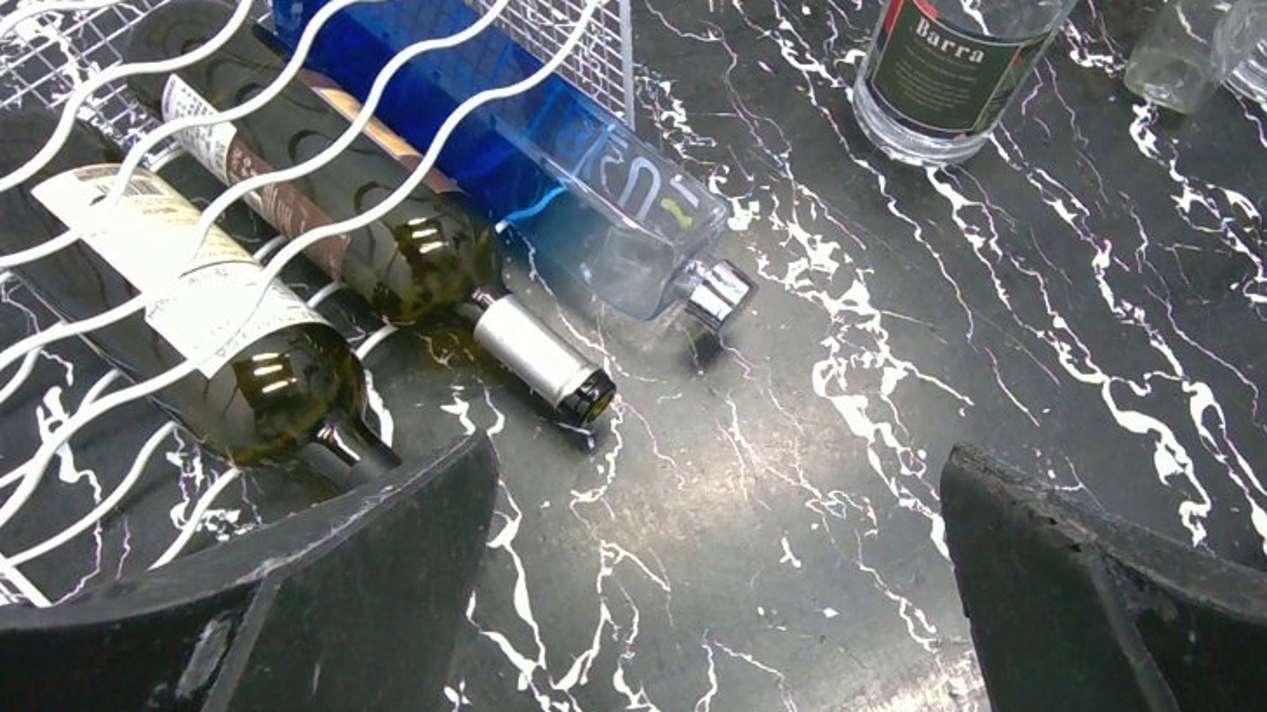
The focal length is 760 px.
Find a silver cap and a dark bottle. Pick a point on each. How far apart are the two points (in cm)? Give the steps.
Silver cap: at (719, 296), depth: about 36.9 cm
Dark bottle: at (416, 261), depth: about 34.7 cm
Gap in the image plane: about 14.1 cm
Depth gap = 36.9 - 34.7 = 2.2 cm
Straight-line distance = sqrt(gap in the image plane^2 + depth gap^2) = sqrt(14.1^2 + 2.2^2) = 14.3 cm
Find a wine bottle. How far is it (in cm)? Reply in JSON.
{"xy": [268, 404], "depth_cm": 31.9}
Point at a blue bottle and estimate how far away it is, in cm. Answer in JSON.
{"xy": [616, 218], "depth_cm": 35.4}
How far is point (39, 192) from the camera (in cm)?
32.3
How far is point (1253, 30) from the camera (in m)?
0.45
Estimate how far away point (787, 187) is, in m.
0.46
